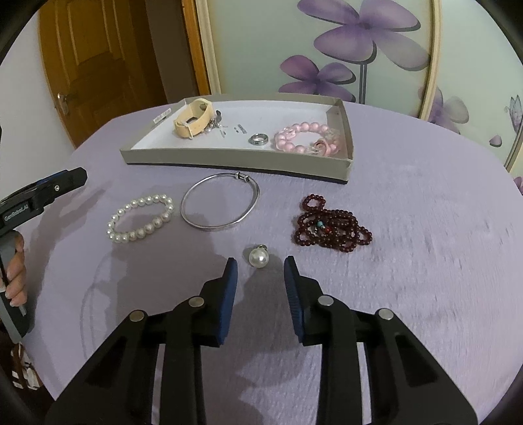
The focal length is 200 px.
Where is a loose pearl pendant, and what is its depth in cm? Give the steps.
Position in the image: (259, 257)
Endpoints: (258, 245), (258, 268)
Apparent span = 268 - 245 = 23 px
Real span: about 1.6 cm
Distance from the camera = focal length * real span / apparent span = 200 * 1.6 / 23 = 13.9 cm
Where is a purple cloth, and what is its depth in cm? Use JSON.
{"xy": [425, 262], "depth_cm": 11.8}
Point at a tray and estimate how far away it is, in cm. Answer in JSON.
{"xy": [235, 160], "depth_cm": 19.3}
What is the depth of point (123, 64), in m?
0.942
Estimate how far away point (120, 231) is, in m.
0.163
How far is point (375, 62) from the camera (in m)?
0.454
